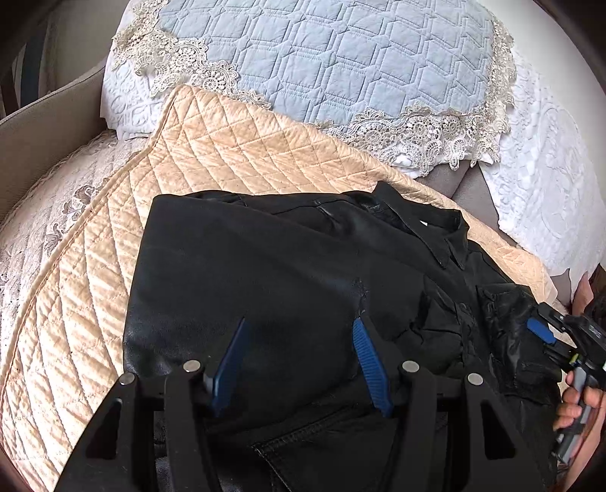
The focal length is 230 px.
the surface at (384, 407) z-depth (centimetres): 6.3
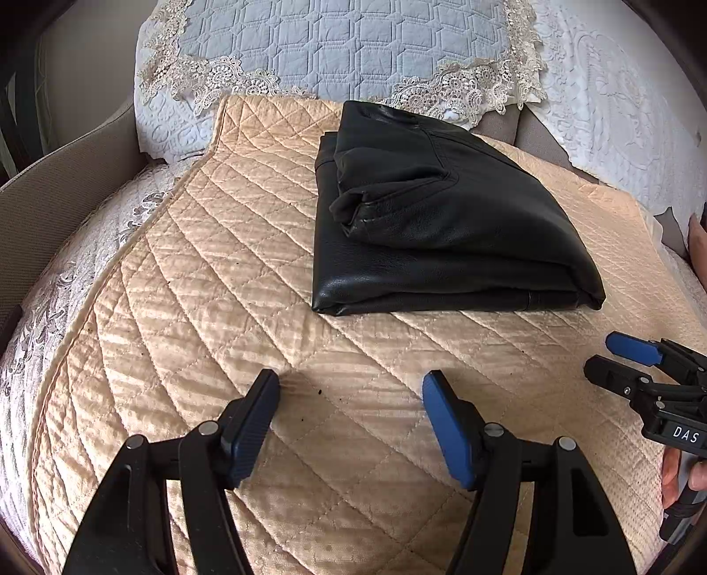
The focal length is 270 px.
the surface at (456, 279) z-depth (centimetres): 13.3
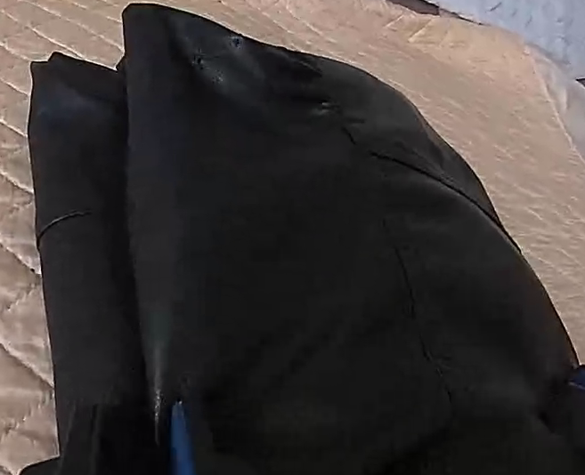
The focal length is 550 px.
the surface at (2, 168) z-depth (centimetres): 19.5
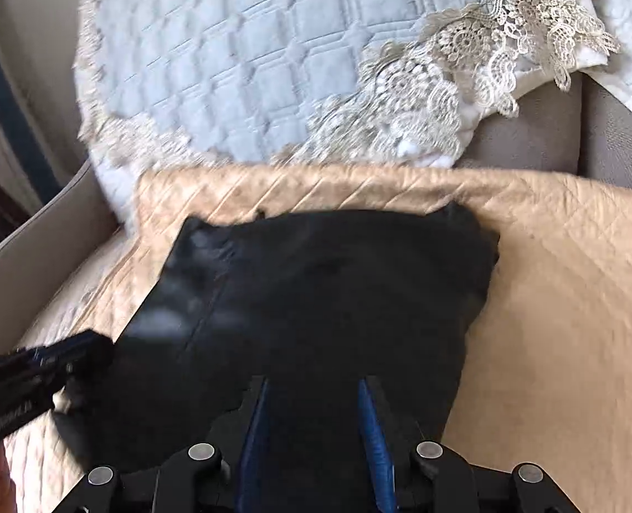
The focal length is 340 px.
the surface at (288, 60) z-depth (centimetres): 28.7
